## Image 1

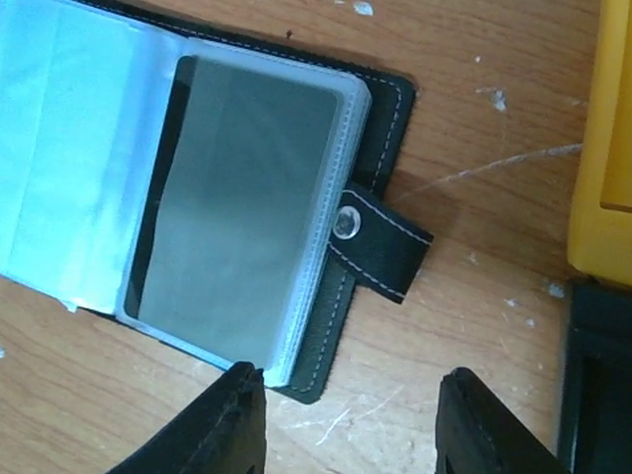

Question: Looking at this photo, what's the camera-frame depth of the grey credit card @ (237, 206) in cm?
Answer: 16 centimetres

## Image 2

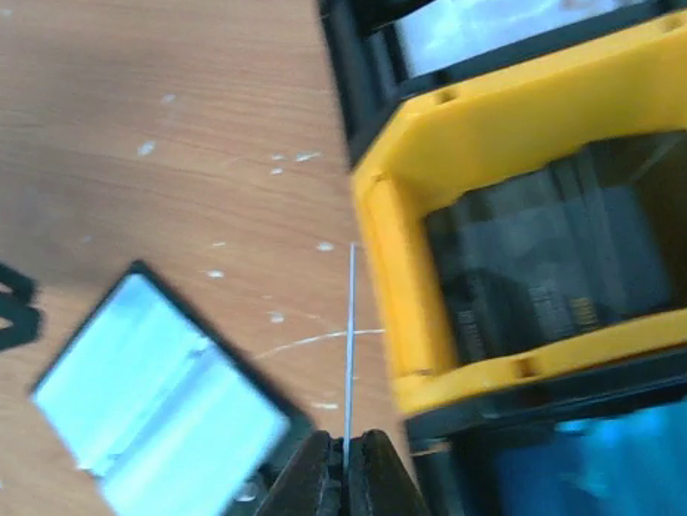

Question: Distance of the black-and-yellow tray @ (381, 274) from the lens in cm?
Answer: 26 centimetres

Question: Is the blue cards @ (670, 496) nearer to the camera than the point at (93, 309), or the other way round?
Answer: the blue cards @ (670, 496)

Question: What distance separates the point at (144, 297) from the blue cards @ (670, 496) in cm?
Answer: 27 centimetres

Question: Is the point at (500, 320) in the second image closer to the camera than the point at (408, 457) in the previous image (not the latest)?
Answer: nope

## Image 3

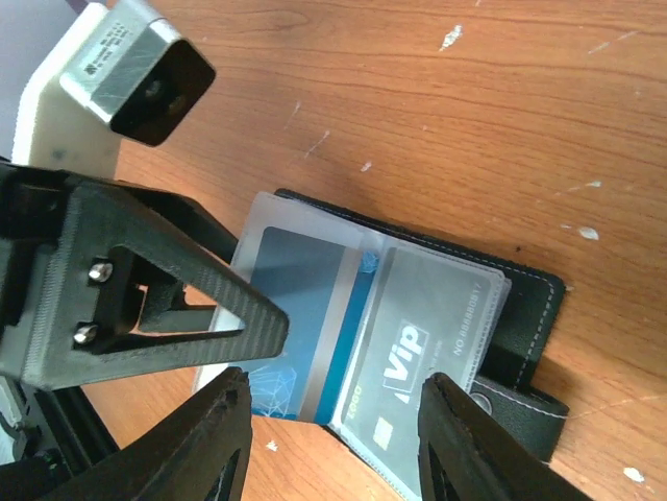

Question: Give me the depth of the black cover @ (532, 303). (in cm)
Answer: 15 centimetres

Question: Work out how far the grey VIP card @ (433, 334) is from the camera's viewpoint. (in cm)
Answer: 16 centimetres

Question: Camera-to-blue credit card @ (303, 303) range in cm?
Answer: 17 centimetres

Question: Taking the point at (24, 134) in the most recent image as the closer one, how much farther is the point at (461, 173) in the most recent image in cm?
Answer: 4 centimetres

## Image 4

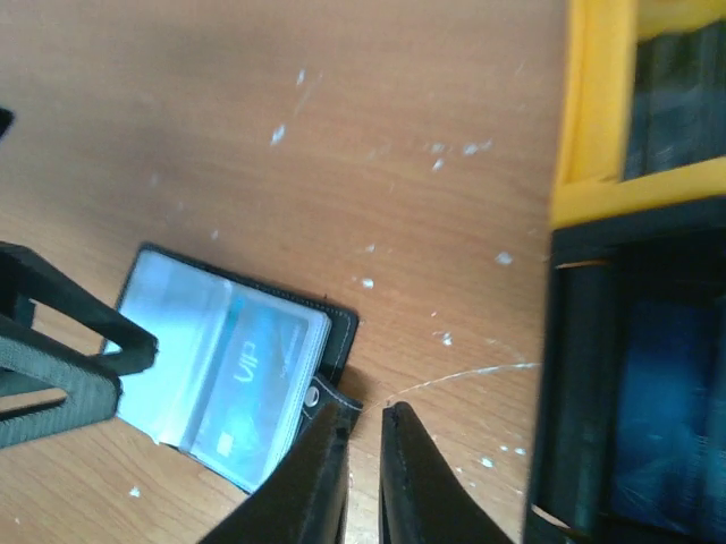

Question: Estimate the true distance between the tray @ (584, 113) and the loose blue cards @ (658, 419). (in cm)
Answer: 12 centimetres

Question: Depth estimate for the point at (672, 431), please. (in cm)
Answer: 17 centimetres

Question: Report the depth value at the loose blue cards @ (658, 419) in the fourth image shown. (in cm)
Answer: 17 centimetres

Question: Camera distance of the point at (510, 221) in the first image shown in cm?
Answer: 15 centimetres

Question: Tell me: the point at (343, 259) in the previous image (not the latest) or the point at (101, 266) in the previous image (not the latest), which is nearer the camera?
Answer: the point at (101, 266) in the previous image (not the latest)

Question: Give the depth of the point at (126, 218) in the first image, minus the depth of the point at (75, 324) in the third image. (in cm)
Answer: 4 centimetres

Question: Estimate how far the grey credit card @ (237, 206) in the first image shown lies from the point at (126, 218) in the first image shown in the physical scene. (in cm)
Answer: 4 centimetres

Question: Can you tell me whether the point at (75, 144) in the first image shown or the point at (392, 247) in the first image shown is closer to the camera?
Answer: the point at (392, 247) in the first image shown

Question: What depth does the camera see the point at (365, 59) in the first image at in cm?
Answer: 15 centimetres

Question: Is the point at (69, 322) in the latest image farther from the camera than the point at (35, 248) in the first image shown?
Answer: yep

